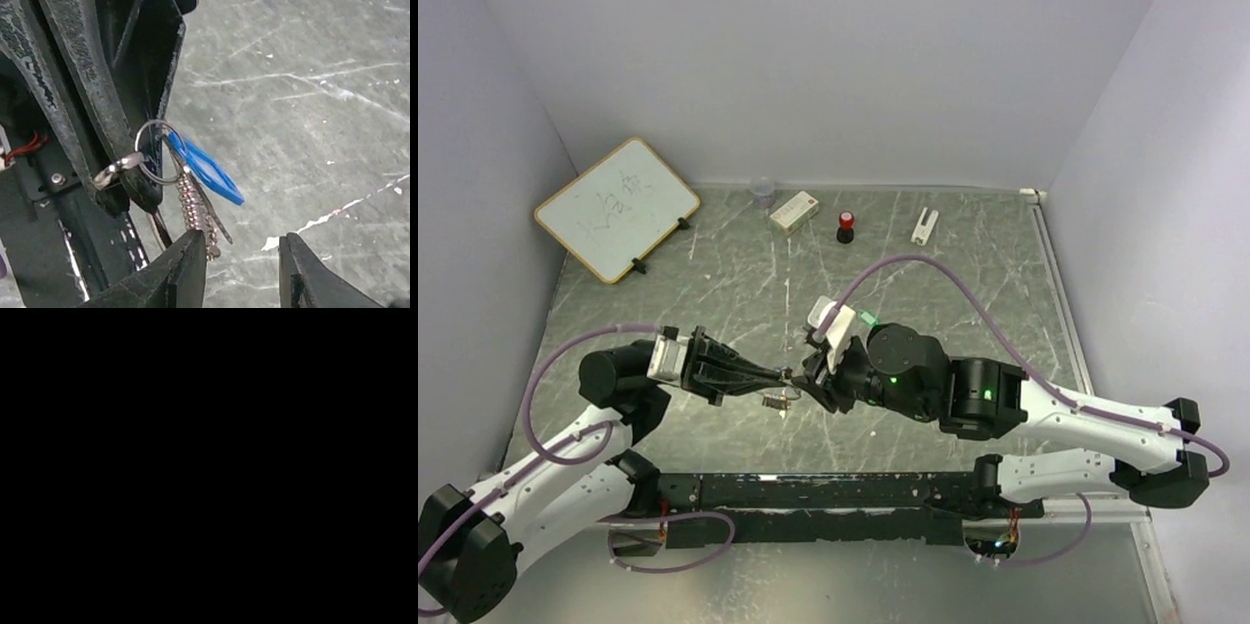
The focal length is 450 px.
What is the depth value of point (x=189, y=9)? Answer: 6.7 in.
Depth to point (x=3, y=136), please. Answer: 19.9 in.
In three-dimensional space, how far apart are point (x=3, y=302) and point (x=409, y=271)? Answer: 15.3 in.
I'd like to know which is nearer the camera: point (x=271, y=5) or point (x=409, y=271). Answer: Point (x=409, y=271).
I'm checking: point (x=370, y=38) further than 13 in from the camera? (yes/no) Answer: Yes.
